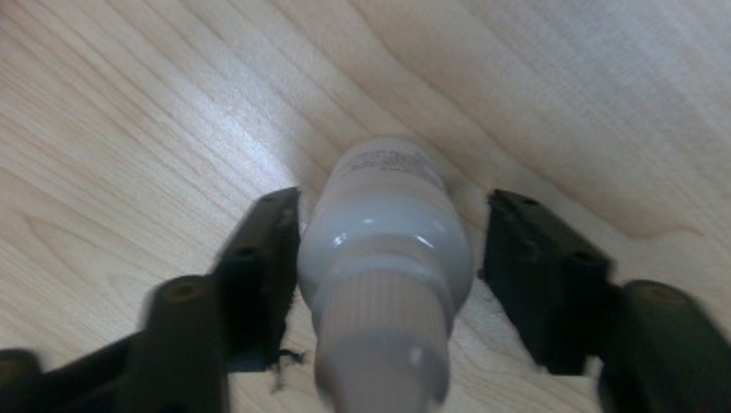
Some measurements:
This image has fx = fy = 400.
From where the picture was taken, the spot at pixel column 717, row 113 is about 104 millimeters away.
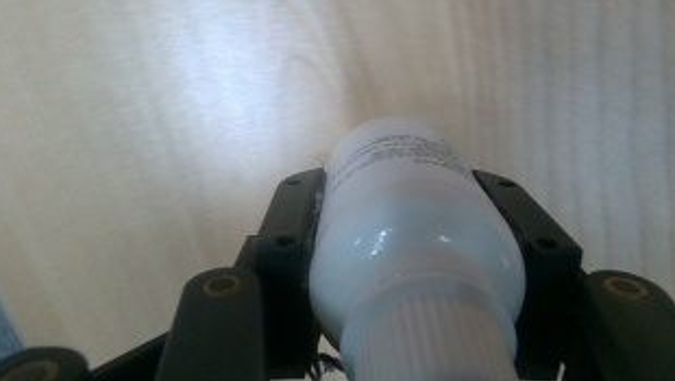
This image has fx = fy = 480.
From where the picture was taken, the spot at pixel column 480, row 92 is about 134 millimeters away.
